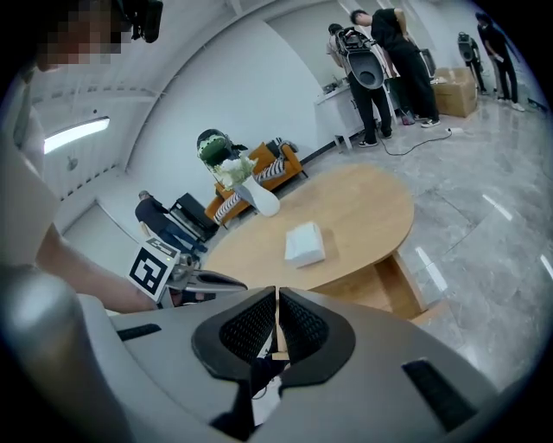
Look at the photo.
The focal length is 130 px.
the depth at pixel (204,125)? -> 168.2 cm.
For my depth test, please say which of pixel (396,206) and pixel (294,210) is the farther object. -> Pixel (294,210).
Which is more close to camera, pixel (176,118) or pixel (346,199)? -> Pixel (346,199).
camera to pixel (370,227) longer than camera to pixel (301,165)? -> No.
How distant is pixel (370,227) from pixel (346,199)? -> 14.5 cm.
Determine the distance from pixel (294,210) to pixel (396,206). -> 35.9 cm.
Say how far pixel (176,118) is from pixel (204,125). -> 56.8 cm.
